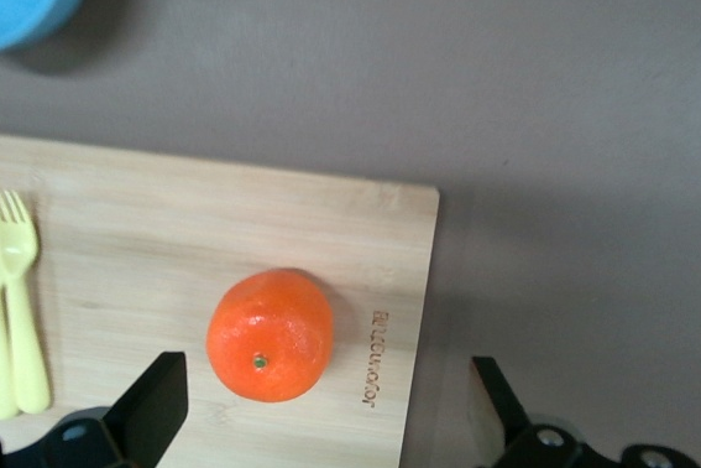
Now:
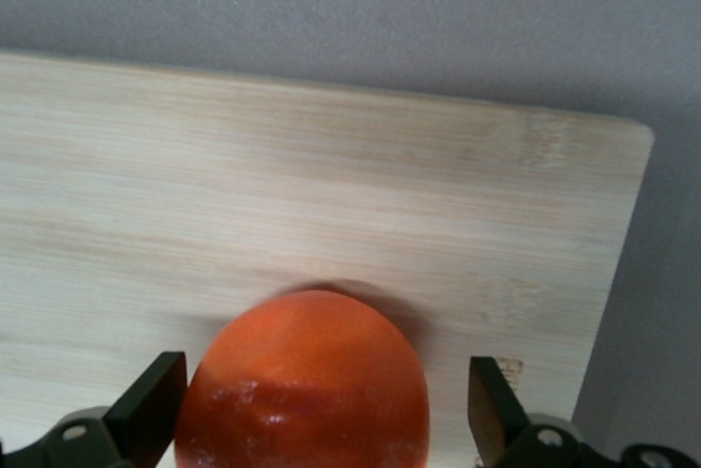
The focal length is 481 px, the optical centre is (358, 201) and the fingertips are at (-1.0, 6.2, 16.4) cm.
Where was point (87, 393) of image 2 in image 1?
[144, 340]
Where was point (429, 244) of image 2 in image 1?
[336, 248]
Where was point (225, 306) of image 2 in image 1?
[229, 283]
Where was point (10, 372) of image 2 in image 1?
[100, 327]
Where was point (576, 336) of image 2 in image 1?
[414, 297]
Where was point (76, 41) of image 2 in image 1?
[159, 144]
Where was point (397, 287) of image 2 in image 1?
[321, 271]
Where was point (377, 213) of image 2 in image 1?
[310, 232]
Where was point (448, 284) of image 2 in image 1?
[347, 269]
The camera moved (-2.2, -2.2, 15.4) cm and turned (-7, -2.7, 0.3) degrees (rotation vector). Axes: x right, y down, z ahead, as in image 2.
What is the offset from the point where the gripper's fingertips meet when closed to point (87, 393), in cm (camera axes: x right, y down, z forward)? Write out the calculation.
Same point in image 1: (144, 340)
Lens distortion: small
With the camera's turn undone = (144, 340) rotated by (7, 2.7, -0.3) degrees = (176, 277)
Parallax in y = 277 - 393 = -116 px
Pixels from centre = 277 - 201 = 76 px
Depth = (focal length * move down - pixels from centre * move ahead) / parallax = (481 * (-2.2) - 76 * 15.4) / (-116) = (-1058.2 - 1170.4) / (-116) = -2228.6 / (-116) = 19.2 cm
Right of the camera ≈ -11.0 cm
Down from the camera ≈ 7.8 cm
Offset = (right, down, depth) - fingertips = (-11.0, 7.8, 19.2) - (-1.0, 6.2, 16.4) = (-10.0, 1.6, 2.8) cm
If I closed now, would that point be between the fingertips? no
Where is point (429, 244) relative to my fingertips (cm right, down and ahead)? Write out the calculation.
Same point in image 1: (336, 248)
Lens distortion: small
With the camera's turn undone = (336, 248) rotated by (7, 2.7, -0.3) degrees = (359, 189)
Parallax in x = 359 - 429 = -70 px
Pixels from centre = 359 - 358 = 1 px
Depth = (focal length * move right - pixels from centre * move ahead) / parallax = (481 * (-2.2) - 1 * 15.4) / (-70) = (-1058.2 - 15.4) / (-70) = -1073.6 / (-70) = 15.3 cm
Right of the camera = (x - centre x) * depth / focal length = (429 - 358) * 15.3 / 481 = 2.3 cm
Down from the camera = (y - centre y) * depth / focal length = (244 - 201) * 15.3 / 481 = 1.4 cm
Offset = (right, down, depth) - fingertips = (2.3, 1.4, 15.3) - (-1.0, 6.2, 16.4) = (3.3, -4.8, -1.1) cm
If I closed now, would that point be between the fingertips? no
